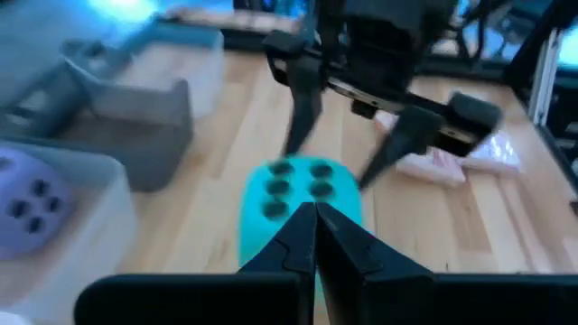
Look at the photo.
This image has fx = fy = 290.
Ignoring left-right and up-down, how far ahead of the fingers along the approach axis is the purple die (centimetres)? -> 15.6 cm
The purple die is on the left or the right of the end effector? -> left
